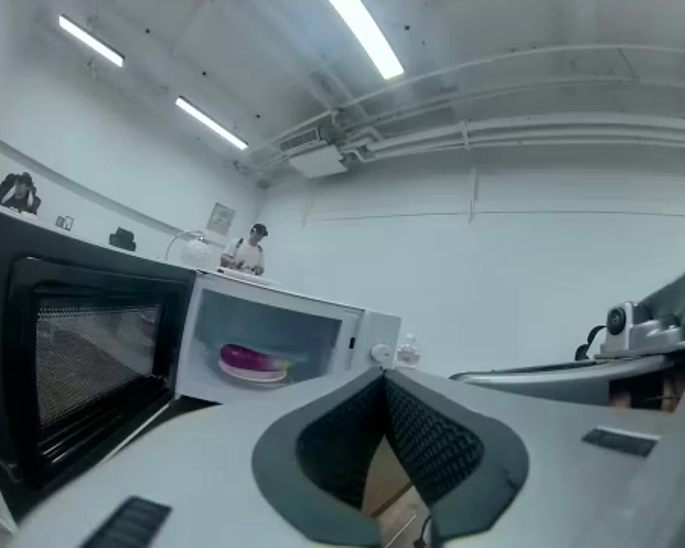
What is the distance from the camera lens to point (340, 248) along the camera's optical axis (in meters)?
2.94

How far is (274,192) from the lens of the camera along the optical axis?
177.11 inches

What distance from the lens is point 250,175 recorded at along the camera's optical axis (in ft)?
14.42

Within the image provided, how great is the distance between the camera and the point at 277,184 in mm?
4538

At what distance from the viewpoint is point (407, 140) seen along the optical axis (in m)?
2.12

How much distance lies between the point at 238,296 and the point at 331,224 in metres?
2.86

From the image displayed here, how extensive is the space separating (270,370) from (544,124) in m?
2.44

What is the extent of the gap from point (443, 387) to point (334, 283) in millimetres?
2772

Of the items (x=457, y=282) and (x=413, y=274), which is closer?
(x=457, y=282)

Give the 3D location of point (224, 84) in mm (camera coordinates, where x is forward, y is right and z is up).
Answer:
(2544, -1804, 2603)

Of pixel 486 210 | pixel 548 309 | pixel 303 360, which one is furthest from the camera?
pixel 486 210

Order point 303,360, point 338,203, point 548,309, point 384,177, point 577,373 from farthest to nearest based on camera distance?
point 338,203 > point 384,177 > point 548,309 > point 303,360 > point 577,373

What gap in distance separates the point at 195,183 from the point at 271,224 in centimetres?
155.8

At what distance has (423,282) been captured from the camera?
7.001ft

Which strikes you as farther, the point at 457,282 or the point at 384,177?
the point at 384,177

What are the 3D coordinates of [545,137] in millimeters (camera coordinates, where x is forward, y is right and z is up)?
(1317, 1758, 1195)

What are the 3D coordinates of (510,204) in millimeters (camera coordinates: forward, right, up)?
(1756, 1593, 649)

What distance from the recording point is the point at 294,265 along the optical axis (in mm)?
3419

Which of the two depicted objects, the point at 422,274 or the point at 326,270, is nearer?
the point at 422,274

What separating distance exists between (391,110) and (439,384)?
118.82 inches

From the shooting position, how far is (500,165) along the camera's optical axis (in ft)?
6.21

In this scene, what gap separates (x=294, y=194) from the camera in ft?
13.24

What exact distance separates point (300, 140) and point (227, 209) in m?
2.18
